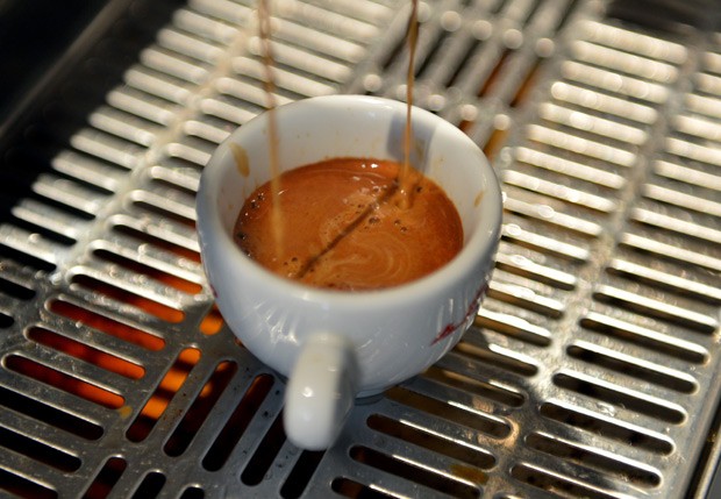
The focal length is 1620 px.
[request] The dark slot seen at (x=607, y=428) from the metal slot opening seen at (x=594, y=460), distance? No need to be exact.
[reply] About 1 centimeter.
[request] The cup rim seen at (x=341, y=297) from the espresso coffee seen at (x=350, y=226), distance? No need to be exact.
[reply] About 4 centimeters.
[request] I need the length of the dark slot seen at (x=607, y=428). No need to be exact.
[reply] Roughly 3 centimeters at its longest.
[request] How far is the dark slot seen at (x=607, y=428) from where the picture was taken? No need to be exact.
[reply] Its depth is about 36 centimeters.
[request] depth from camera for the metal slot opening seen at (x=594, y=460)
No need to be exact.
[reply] Looks like 35 centimeters.
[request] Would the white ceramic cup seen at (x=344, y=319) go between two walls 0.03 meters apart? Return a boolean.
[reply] false
